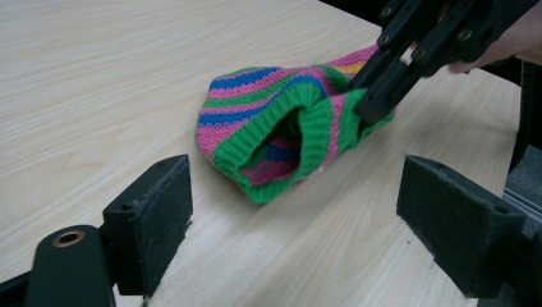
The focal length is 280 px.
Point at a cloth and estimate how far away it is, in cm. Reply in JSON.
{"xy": [306, 119], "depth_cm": 16.5}
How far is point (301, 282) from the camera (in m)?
0.16
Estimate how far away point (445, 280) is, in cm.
17.1
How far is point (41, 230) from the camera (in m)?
0.16
